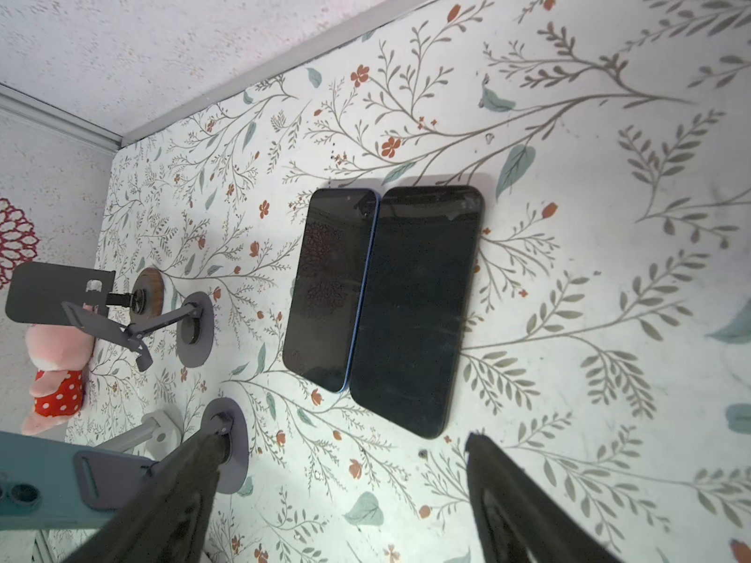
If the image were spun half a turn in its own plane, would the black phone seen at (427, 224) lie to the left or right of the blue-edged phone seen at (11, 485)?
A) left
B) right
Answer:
A
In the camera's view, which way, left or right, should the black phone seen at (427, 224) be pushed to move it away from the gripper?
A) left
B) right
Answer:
B
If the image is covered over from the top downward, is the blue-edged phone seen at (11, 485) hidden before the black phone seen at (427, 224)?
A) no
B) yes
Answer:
A
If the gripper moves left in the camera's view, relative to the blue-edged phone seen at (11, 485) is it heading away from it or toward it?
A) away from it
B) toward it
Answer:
B
